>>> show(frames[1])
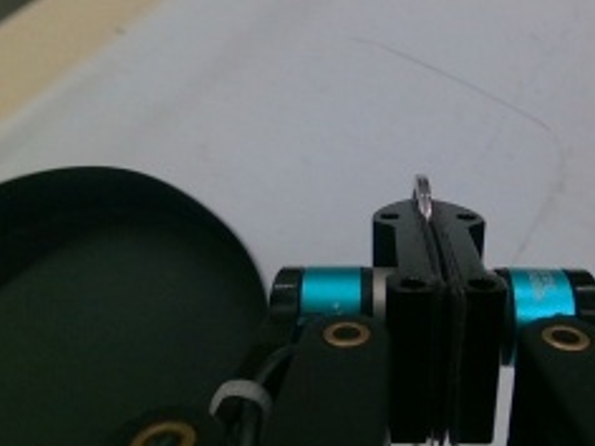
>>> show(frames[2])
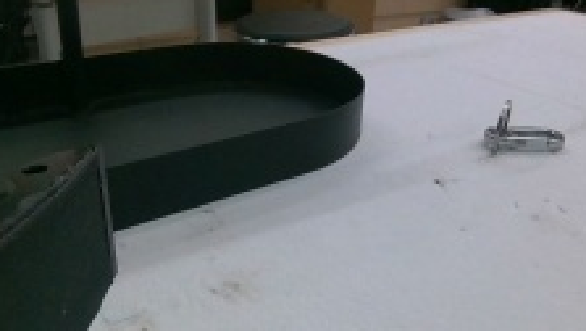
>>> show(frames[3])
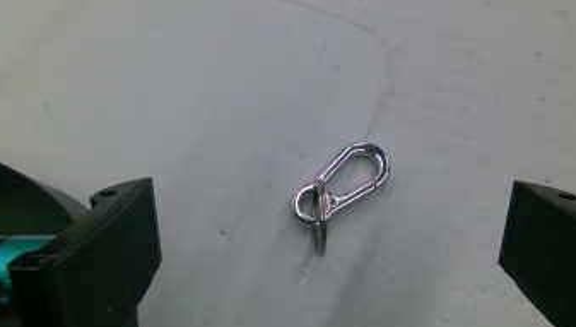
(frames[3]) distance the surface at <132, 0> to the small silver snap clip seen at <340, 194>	157 millimetres
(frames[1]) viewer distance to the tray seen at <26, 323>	230 millimetres
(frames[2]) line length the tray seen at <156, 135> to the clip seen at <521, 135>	215 millimetres
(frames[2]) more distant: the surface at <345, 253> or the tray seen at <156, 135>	The tray seen at <156, 135>
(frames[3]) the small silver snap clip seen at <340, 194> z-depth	162 millimetres
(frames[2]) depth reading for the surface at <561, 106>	394 millimetres
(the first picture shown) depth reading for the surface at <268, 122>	275 millimetres
